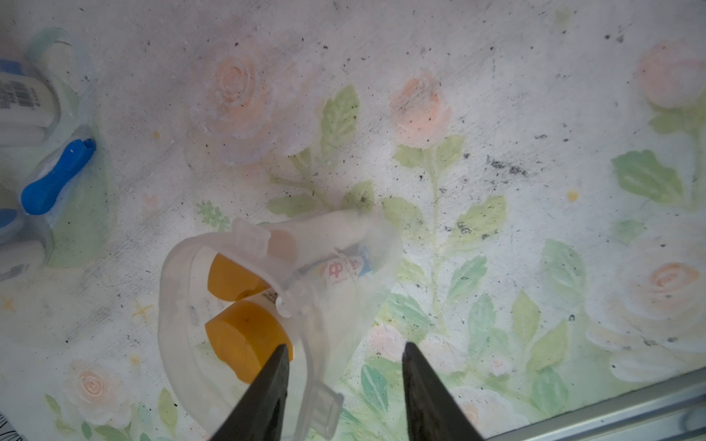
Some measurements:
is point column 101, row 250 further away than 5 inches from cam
yes
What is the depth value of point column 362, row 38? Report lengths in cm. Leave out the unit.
18.9
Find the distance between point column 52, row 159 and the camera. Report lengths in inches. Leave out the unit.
9.7
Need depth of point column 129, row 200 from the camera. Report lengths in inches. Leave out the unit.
9.6
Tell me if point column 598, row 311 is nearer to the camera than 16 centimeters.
no
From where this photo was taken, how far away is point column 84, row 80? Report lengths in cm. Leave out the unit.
22.3
